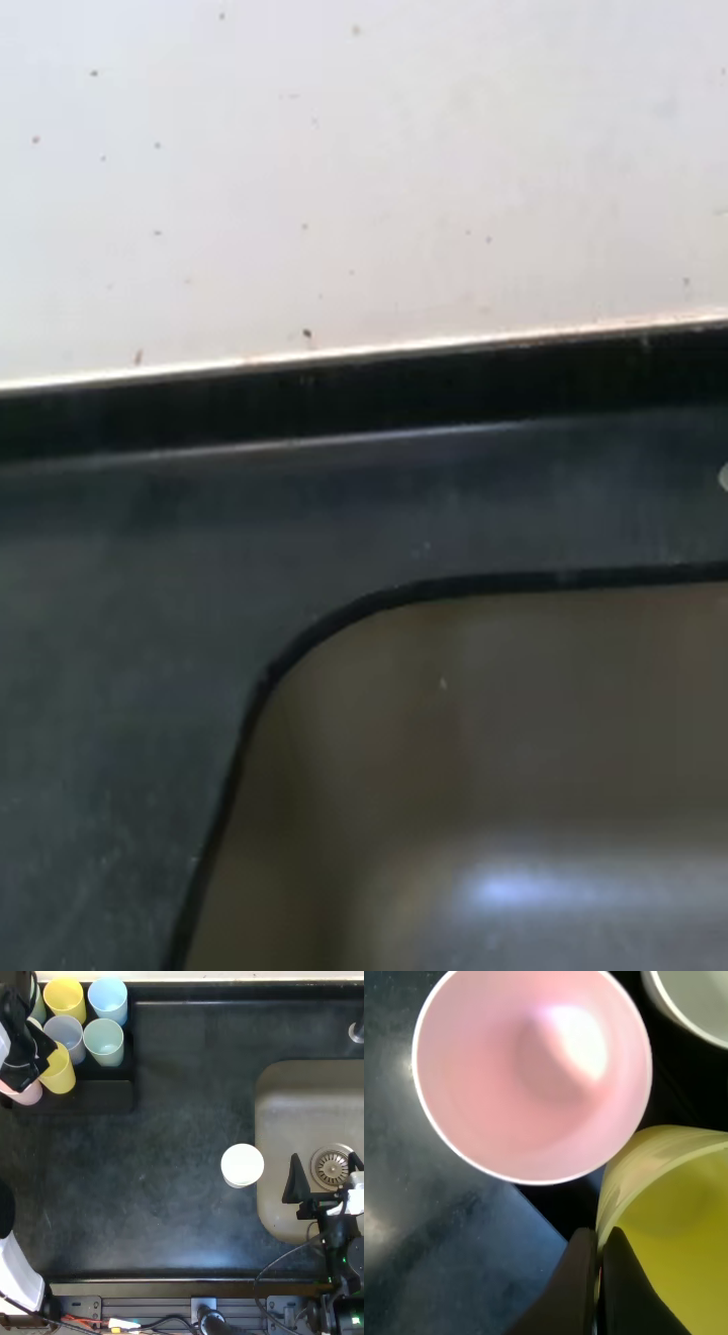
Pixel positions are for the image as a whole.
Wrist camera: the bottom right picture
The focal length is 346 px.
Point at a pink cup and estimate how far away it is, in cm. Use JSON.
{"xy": [531, 1063], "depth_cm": 17.5}
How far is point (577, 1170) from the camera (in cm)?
11.8
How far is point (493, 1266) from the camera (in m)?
0.223
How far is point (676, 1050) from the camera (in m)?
0.186
